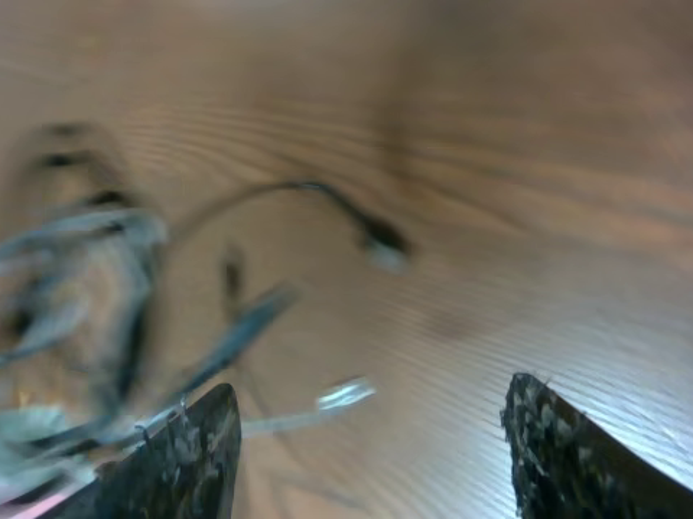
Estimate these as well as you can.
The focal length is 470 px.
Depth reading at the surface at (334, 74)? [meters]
0.332
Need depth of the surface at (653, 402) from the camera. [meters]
0.180
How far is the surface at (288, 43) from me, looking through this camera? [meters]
0.377
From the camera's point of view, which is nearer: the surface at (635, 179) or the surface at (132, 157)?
surface at (635, 179)
